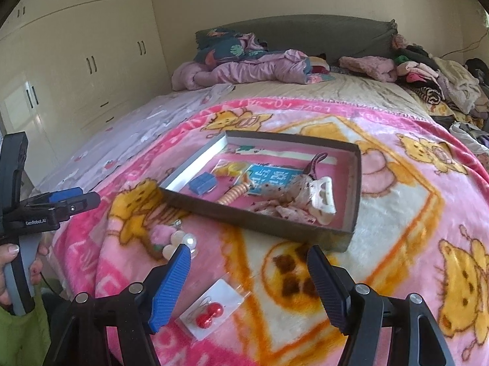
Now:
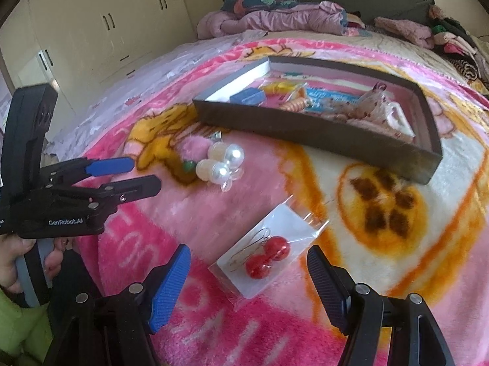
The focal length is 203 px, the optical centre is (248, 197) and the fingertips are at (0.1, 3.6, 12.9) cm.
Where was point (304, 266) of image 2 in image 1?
[236, 320]
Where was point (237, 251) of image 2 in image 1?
[191, 311]
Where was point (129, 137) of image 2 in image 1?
[111, 211]
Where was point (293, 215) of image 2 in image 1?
[228, 287]
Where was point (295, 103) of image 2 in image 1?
[239, 188]
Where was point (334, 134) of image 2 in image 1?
[263, 221]
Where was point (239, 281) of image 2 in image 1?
[193, 329]
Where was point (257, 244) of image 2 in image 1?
[202, 307]
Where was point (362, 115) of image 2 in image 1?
[290, 199]
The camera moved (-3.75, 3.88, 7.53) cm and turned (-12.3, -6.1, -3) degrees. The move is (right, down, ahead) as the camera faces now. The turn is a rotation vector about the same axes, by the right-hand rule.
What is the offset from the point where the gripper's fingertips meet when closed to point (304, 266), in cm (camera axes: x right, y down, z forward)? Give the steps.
In image 1: (236, 320)
Lens distortion: too large to triangulate
Estimated depth ≈ 13.6 cm
Right of the camera ≈ 4.0 cm
Down from the camera ≈ 5.0 cm
From the fingertips = (right, down, depth) - fingertips = (4.0, 5.0, 13.6) - (0.1, 3.6, 12.9) = (3.9, 1.4, 0.7) cm
Between the fingers? maybe
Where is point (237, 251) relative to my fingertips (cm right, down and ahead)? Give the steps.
In image 1: (191, 311)
Lens distortion: too large to triangulate
Estimated depth ≈ 14.6 cm
Right of the camera = (x - centre x) × depth / focal length = (237 - 248) × 14.6 / 203 = -0.8 cm
Down from the camera = (y - centre y) × depth / focal length = (251 - 197) × 14.6 / 203 = 3.9 cm
From the fingertips = (right, down, depth) - fingertips = (-0.8, 3.9, 14.6) - (0.1, 3.6, 12.9) = (-0.9, 0.3, 1.7) cm
Between the fingers? no
